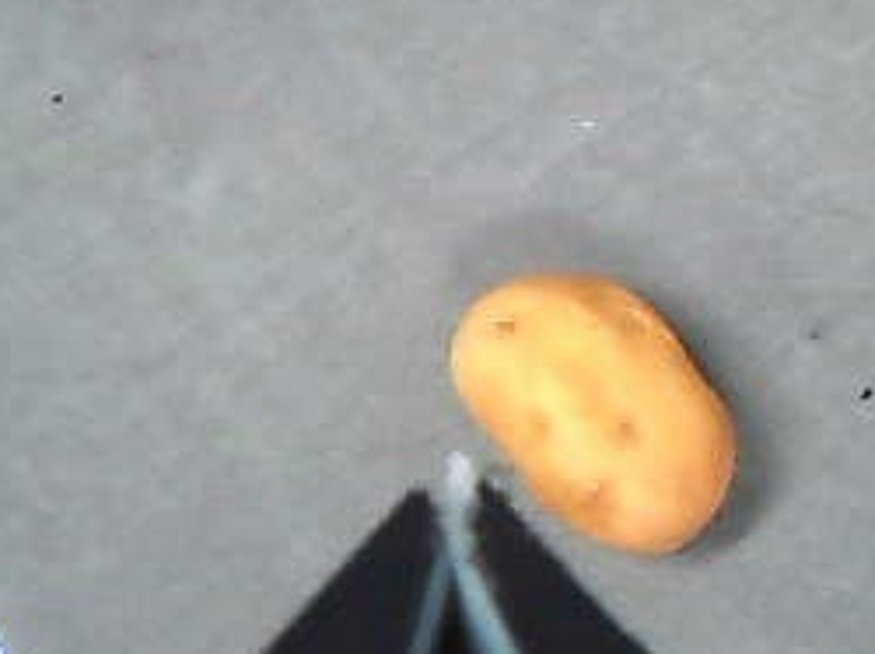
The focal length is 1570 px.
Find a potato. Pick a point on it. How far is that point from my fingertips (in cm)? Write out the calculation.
Where the fingertips would meet: at (471, 600), depth ≈ 12.3 cm
Potato: at (575, 375), depth ≈ 44.0 cm
Forward = object depth - fingertip depth = 44.0 - 12.3 = 31.7 cm
Right of the fingertips ≈ 3.2 cm
Down from the fingertips ≈ 1.3 cm
Straight-line distance = √(forward² + right² + down²) = √(31.7² + 3.2² + 1.3²) = 31.9 cm
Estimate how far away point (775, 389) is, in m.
0.493
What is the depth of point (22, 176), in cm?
52.0
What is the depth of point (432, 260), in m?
0.510
